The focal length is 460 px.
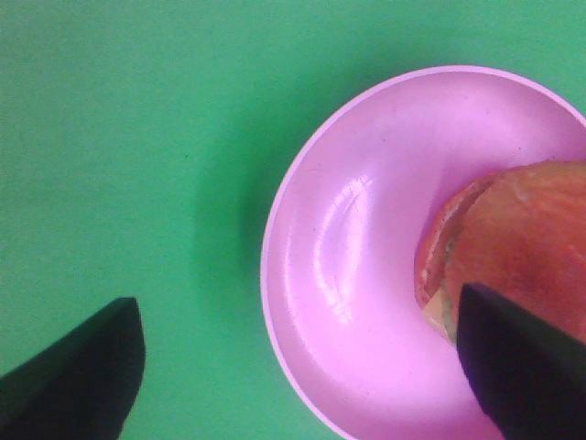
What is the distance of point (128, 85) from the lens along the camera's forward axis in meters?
0.239

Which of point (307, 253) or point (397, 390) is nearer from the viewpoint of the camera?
point (397, 390)

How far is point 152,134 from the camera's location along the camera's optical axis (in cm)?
24.4

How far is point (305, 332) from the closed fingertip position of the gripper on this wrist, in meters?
0.142

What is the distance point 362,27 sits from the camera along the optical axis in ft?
0.850

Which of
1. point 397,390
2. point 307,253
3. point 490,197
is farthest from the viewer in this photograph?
point 307,253

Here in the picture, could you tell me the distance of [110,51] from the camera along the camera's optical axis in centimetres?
23.6

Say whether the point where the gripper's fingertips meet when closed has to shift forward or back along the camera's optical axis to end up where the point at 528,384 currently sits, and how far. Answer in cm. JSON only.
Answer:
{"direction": "back", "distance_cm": 3.1}

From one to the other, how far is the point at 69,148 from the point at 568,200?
0.239m

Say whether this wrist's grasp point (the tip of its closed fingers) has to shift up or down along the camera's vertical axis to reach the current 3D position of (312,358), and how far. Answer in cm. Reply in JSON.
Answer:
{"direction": "down", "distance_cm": 5.6}

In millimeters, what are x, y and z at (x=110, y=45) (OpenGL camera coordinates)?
(-93, 80, -236)

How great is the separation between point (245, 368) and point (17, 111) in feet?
0.598

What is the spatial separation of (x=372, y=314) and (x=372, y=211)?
0.198 ft

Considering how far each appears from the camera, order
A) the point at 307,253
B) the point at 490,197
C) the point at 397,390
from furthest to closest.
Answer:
the point at 307,253 > the point at 490,197 > the point at 397,390

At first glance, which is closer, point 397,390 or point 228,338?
point 397,390

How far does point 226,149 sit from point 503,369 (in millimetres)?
185

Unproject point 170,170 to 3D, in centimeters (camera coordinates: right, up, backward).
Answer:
(-6.6, 1.8, -24.7)

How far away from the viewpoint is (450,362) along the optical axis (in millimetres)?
84

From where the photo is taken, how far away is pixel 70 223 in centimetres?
24.0

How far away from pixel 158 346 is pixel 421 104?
21.0 centimetres

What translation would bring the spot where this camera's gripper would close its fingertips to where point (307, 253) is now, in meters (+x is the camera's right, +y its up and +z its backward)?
(0.007, 0.003, -0.133)

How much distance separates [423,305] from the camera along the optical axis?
0.239 metres

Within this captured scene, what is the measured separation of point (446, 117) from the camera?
25.8 cm

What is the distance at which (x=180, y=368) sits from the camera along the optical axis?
0.330 ft

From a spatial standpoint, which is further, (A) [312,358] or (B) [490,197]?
(A) [312,358]

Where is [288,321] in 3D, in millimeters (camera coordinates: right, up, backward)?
(-2, -65, -251)

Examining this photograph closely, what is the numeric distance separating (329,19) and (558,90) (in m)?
0.150
